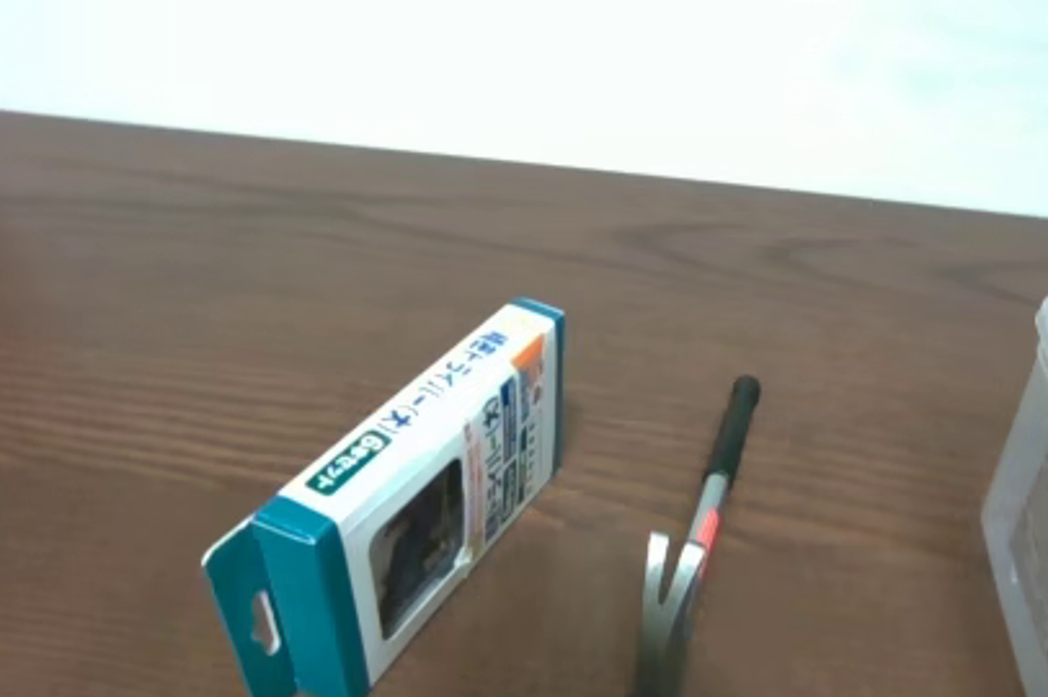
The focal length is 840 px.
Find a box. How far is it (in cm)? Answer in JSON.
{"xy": [334, 569], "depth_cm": 22.3}
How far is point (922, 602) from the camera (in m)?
0.313
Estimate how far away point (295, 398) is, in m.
0.380
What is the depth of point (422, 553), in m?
0.266
